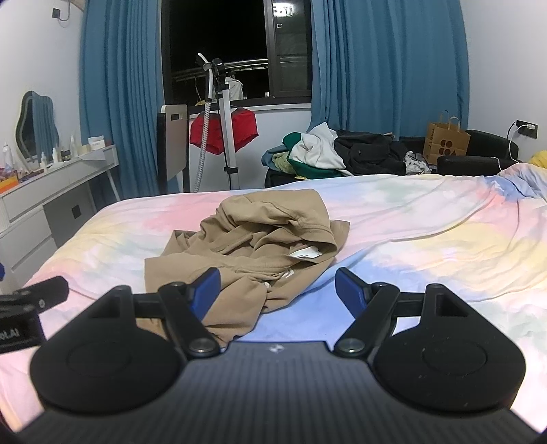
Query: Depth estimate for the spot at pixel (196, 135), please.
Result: 1.46 metres
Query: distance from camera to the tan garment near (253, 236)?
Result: 0.41 metres
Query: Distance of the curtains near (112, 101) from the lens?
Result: 1.67 metres
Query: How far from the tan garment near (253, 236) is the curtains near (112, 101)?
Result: 2.12 metres
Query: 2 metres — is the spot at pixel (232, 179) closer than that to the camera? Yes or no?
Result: yes
